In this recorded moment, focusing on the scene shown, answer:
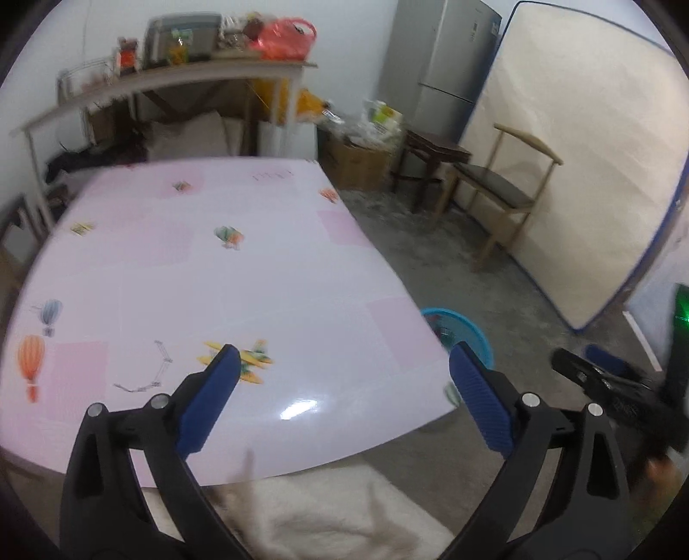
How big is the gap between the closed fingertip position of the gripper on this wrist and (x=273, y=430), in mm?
106

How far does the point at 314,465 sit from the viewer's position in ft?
0.52

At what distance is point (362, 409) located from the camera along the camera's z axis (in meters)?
0.20

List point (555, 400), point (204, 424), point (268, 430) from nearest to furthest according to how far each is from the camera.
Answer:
point (204, 424) < point (268, 430) < point (555, 400)

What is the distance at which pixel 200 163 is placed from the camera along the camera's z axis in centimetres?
48.0

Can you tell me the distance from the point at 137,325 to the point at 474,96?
2138mm

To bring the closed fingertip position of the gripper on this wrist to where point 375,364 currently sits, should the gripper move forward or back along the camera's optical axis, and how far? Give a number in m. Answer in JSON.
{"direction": "forward", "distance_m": 0.104}

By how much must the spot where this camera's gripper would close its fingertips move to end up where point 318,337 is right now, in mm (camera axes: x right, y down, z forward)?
(-26, 21, 114)

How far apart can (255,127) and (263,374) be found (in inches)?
63.24

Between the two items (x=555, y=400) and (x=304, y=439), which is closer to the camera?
(x=304, y=439)

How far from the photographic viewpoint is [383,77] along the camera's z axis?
5.443ft

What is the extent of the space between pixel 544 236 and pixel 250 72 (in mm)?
1548

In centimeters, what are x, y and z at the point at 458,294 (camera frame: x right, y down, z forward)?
(47.1, 6.9, 104.6)

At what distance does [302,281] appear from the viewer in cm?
29.4

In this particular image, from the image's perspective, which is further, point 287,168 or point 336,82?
point 336,82

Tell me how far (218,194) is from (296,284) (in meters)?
0.25

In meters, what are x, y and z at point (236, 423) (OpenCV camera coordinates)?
(-0.084, 0.111, 0.168)

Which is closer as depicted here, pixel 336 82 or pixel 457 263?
pixel 457 263

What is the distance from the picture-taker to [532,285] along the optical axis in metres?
1.24

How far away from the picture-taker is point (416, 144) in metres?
1.33

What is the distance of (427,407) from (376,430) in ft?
0.17

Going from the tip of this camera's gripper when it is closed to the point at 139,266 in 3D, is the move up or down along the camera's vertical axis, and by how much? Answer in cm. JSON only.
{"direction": "up", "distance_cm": 4.9}

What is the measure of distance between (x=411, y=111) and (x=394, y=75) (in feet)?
1.34

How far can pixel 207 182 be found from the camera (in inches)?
16.73

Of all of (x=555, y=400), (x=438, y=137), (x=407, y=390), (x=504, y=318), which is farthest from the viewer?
(x=438, y=137)

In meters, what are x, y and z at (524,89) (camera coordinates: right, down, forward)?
(1.112, -1.172, 1.052)

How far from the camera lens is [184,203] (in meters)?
0.36
